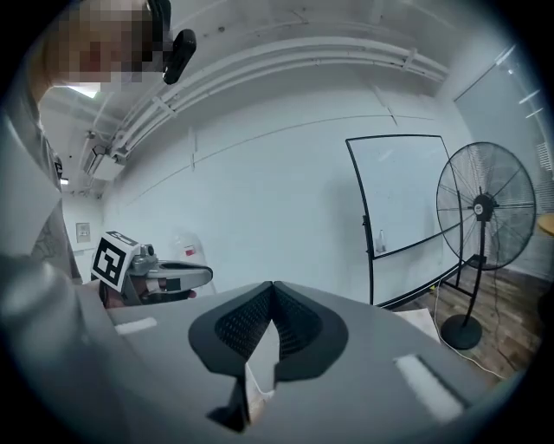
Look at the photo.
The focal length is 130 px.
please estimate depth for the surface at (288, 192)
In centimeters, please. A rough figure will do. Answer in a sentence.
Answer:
The estimated depth of the surface at (288, 192) from the camera is 119 cm.
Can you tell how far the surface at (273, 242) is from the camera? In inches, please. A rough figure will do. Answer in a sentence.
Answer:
From the viewpoint of this photo, the surface at (273, 242) is 48 in away.
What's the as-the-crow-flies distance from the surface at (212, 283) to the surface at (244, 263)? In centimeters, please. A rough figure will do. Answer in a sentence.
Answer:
A string stretched from the surface at (212, 283) to the surface at (244, 263) would measure 53 cm.
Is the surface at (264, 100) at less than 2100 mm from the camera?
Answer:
Yes
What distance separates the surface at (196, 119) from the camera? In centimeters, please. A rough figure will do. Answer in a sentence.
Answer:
The estimated depth of the surface at (196, 119) from the camera is 143 cm.
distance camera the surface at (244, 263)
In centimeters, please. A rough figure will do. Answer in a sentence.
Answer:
The surface at (244, 263) appears at a camera distance of 127 cm.
